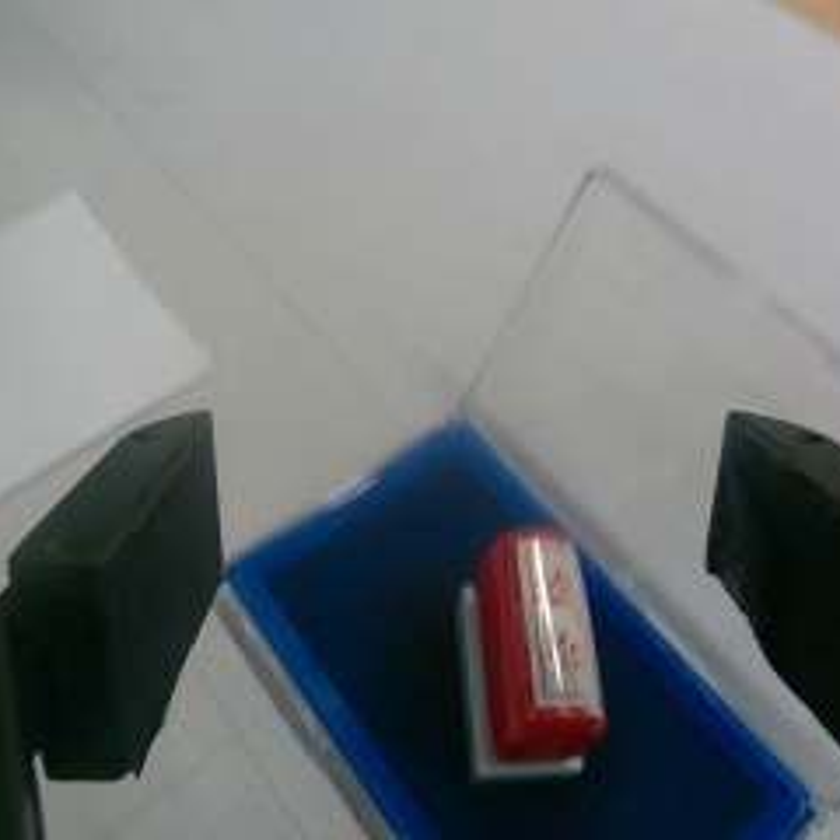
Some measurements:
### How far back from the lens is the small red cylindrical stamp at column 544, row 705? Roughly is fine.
16 cm

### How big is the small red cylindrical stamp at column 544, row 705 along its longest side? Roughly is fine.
5 cm

